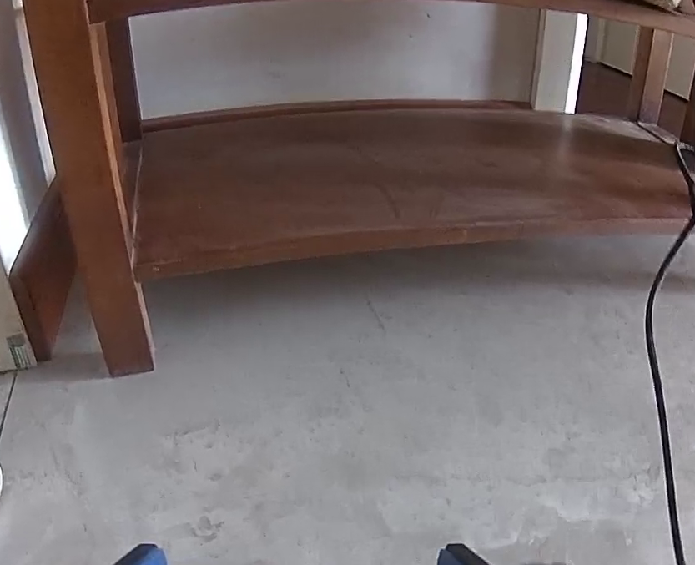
Pixel (x=106, y=254): less than 200 mm from camera? Return a boolean.
Answer: False
Please report the distance between the lens and pixel (x=233, y=541).
Answer: 354 mm, roughly.
Compare the depth of pixel (x=44, y=31) and pixel (x=233, y=244); which is closer to the camera?
Answer: Pixel (x=44, y=31) sits closer.
